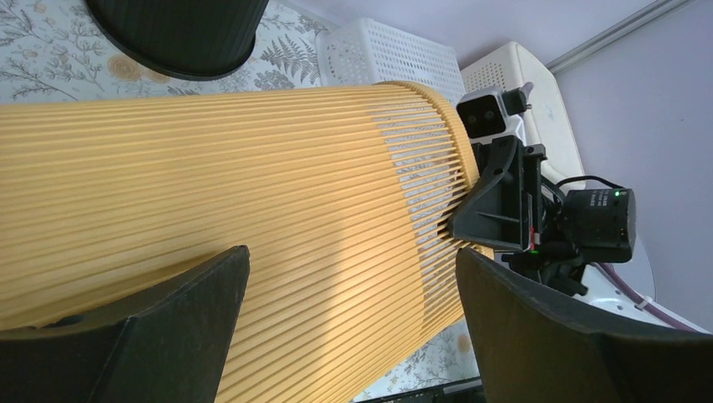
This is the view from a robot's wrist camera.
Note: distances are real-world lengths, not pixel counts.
range the spot at (594, 66) to the spot at (163, 275): 1052mm
the spot at (48, 85) camera depth: 426mm
viewer distance to the spot at (66, 27): 454mm
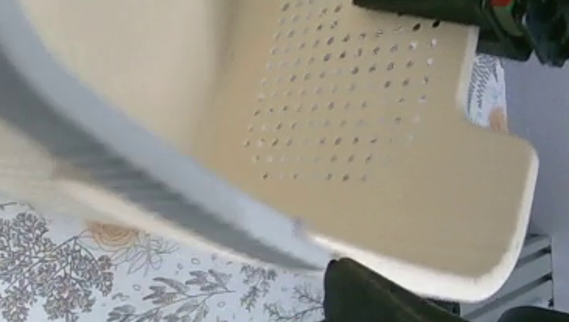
range the spot at (28, 112) to the spot at (566, 81): 737mm
the spot at (28, 112) camera depth: 130mm
viewer distance to the spot at (154, 117): 393mm
